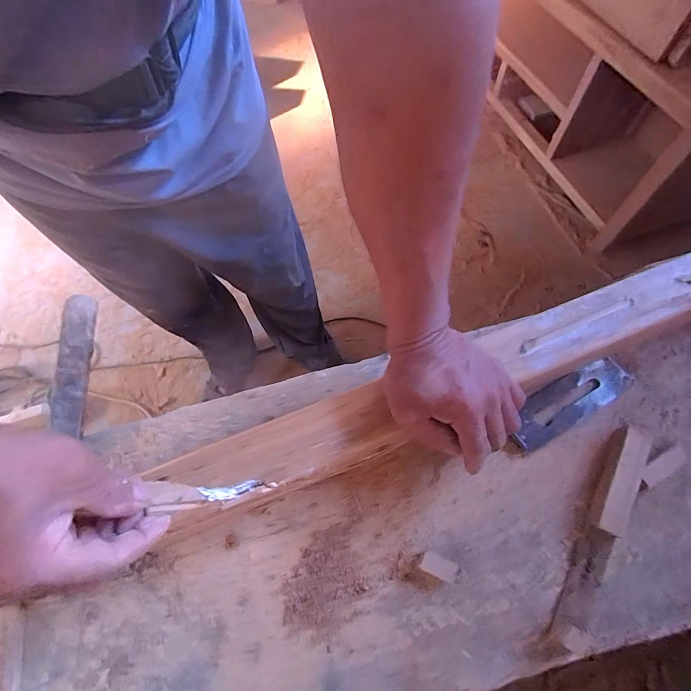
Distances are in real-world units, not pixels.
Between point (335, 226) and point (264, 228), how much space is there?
85.4 cm

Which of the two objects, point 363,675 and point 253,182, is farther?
point 253,182

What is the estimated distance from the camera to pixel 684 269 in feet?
1.30

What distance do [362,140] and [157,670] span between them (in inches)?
17.07

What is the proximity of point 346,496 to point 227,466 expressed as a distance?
0.12 m

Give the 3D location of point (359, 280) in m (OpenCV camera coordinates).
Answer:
(0.051, -0.233, 1.304)

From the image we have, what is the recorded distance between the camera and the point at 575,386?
393 millimetres

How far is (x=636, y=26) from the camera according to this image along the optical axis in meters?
1.16

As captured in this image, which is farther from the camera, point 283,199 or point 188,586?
point 283,199

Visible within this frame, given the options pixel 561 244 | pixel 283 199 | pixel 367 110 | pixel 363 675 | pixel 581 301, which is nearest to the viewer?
pixel 367 110

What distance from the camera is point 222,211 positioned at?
0.55 meters

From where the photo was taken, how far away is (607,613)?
0.30 m

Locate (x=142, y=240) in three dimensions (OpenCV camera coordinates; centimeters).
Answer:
(-30.5, -15.7, 55.0)

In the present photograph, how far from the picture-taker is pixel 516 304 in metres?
1.29

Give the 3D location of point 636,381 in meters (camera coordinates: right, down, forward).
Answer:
(0.315, 0.039, 0.396)

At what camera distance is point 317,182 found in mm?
1496

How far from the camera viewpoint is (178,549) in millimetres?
343

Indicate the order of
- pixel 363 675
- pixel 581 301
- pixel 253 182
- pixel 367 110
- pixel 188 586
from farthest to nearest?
1. pixel 253 182
2. pixel 581 301
3. pixel 188 586
4. pixel 363 675
5. pixel 367 110

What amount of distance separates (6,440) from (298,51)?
2.39m

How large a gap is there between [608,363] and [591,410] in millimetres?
64

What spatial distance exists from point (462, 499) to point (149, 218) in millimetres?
538

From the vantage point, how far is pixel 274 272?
0.70m

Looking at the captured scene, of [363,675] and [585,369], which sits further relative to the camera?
[585,369]
